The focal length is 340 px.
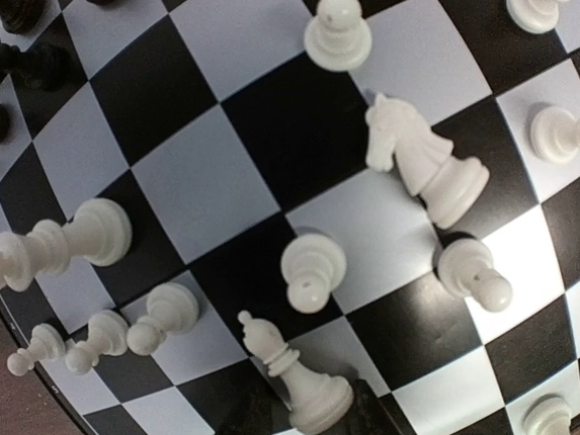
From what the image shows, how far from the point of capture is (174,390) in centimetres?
10.2

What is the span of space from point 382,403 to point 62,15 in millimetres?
163

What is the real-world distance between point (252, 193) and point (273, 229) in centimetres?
1.0

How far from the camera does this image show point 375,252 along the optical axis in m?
0.085

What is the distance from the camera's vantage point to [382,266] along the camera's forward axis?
85 millimetres

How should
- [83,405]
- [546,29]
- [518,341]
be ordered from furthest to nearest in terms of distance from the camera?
[83,405] > [518,341] > [546,29]

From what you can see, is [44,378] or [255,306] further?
[44,378]

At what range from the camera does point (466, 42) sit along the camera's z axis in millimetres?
72

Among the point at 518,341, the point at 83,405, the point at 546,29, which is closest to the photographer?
the point at 546,29

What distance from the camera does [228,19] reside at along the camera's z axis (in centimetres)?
7.8

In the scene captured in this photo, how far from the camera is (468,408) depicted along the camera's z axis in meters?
0.091

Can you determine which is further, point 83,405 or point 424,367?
point 83,405

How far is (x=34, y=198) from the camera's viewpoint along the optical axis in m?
0.096

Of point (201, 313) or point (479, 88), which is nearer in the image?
point (479, 88)

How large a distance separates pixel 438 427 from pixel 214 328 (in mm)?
82

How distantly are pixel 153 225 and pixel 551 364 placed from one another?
0.135 m

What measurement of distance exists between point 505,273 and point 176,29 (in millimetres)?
113

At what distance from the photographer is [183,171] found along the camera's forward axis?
87mm

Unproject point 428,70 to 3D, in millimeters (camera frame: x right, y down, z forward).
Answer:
(34, -37, 75)

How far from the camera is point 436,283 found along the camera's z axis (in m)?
0.084

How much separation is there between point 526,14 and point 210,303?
0.387 ft

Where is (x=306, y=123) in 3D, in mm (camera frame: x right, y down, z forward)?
(4, -23, 81)

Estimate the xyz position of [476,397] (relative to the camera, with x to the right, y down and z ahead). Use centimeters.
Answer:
(6.0, 5.9, 8.9)
